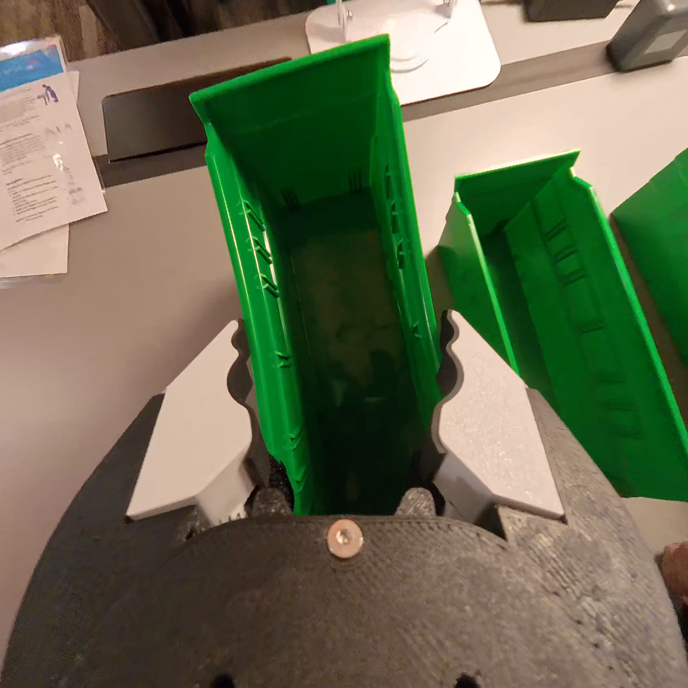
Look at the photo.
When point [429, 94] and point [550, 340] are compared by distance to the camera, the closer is point [550, 340].
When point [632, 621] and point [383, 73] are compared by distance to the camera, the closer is point [632, 621].
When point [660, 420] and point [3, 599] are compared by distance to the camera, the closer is point [660, 420].
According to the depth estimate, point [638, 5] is 324 mm from the camera.
